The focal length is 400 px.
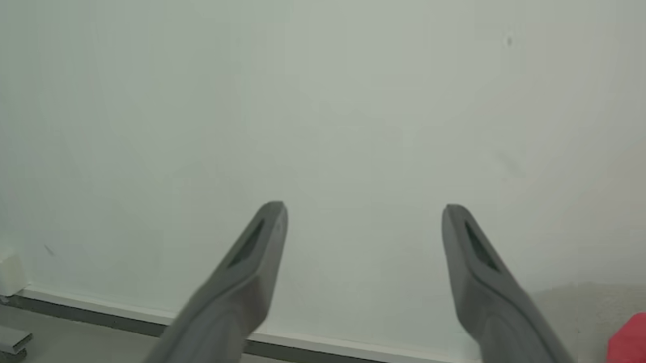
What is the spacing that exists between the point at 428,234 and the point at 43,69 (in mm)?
707

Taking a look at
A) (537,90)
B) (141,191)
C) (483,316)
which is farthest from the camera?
(141,191)

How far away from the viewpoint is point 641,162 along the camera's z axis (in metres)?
0.465

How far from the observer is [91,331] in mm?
916

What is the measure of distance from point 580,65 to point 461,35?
15.2 centimetres

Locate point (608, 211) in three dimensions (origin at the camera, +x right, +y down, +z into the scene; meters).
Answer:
(0.392, 0.041, 0.499)

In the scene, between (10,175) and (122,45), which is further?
(10,175)

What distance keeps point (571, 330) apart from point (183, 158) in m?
0.613

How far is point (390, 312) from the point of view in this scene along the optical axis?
0.679 metres

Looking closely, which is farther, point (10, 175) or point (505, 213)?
point (10, 175)

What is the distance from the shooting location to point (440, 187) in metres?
0.568

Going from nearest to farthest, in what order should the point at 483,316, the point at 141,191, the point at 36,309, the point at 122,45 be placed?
1. the point at 483,316
2. the point at 122,45
3. the point at 141,191
4. the point at 36,309

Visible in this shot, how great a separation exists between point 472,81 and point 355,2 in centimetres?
18.4

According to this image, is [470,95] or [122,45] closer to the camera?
[470,95]

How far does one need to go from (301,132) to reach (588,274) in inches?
18.89

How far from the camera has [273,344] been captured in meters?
0.784

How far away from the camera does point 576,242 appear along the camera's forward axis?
0.530m

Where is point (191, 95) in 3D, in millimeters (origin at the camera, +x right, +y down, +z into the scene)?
(-205, -135, 647)

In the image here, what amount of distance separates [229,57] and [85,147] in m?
0.348

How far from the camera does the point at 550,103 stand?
47.9cm

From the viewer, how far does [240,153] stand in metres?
0.656

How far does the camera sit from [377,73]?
1.772ft

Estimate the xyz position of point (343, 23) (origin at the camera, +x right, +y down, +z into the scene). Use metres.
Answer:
(0.027, -0.213, 0.532)
